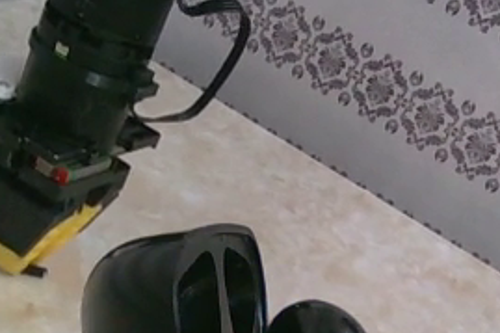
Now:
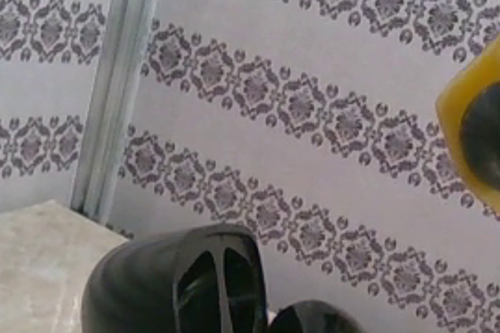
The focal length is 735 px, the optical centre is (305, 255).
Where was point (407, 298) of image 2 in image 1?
[427, 139]
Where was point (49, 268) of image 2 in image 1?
hidden
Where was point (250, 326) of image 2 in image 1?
on the gripper
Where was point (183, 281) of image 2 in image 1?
on the gripper
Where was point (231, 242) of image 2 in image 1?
on the gripper
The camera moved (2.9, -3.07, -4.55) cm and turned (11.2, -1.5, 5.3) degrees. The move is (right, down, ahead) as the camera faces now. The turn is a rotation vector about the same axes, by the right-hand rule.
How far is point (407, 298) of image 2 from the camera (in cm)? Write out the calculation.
Same point in image 1: (427, 139)
Lens distortion: small
Corrected for the turn = (427, 139) rotated by (-11.2, 1.5, -5.3) degrees = (441, 272)
Shift in x = 441 - 407 = 34 px
Pixels from centre = 441 - 305 = 136 px
Depth = (focal length · move right - pixels from centre · move ahead) / shift = (735 · 2.9 - 136 · (-4.55)) / 34 = (2131.5 - (-618.8)) / 34 = 2750.3 / 34 = 80.9 cm
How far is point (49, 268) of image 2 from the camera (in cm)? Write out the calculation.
Same point in image 1: hidden, so can't triangulate
Depth by eye ≈ 72.5 cm
